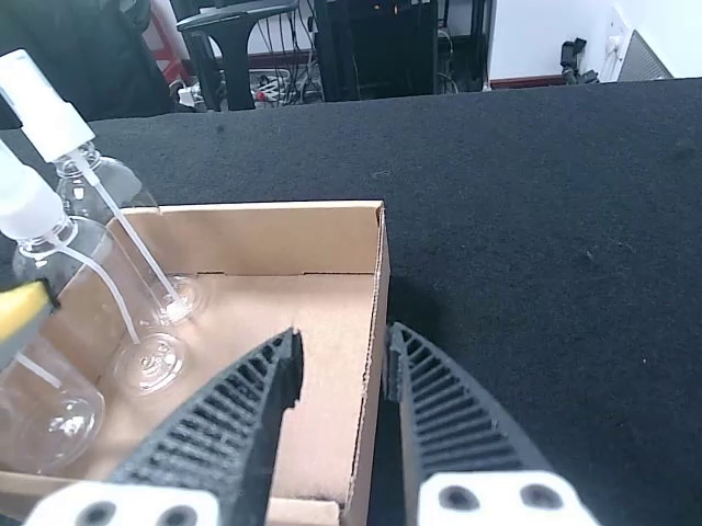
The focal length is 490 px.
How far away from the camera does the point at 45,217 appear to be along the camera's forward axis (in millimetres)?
213

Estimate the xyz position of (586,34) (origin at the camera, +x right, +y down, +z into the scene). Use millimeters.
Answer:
(705, -712, 1542)

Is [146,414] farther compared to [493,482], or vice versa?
[146,414]

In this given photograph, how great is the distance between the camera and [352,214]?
289 mm

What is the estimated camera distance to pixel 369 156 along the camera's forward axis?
42.9 cm

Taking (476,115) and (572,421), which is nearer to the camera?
(572,421)

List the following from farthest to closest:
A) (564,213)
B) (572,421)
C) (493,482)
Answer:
(564,213) → (572,421) → (493,482)

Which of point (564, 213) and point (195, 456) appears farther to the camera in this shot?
point (564, 213)

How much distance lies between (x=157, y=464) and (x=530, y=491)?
0.065m

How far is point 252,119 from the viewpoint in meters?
0.495

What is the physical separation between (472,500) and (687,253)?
30.2 centimetres

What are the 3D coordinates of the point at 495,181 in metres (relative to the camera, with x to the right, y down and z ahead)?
(0.105, -0.064, 0.384)

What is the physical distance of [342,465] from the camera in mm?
246

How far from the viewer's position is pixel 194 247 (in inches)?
12.80

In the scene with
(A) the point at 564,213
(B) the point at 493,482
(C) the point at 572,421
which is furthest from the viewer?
(A) the point at 564,213

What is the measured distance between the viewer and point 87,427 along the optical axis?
0.850 ft

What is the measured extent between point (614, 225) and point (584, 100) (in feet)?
0.520

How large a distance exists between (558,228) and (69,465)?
1.067ft

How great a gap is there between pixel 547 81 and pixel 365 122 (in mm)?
1449

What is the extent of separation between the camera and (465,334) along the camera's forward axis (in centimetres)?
29.1

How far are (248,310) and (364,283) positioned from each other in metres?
0.077

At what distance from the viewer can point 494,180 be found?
1.264 feet

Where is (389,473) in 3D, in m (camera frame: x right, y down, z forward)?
(0.014, 0.099, 0.232)
